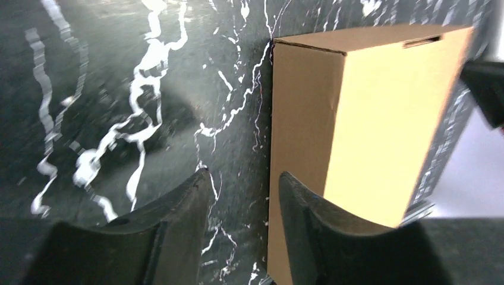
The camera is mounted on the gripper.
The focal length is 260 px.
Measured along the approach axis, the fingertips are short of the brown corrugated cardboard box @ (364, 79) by 5.0 centimeters.
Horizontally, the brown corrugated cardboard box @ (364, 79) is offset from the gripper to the right.
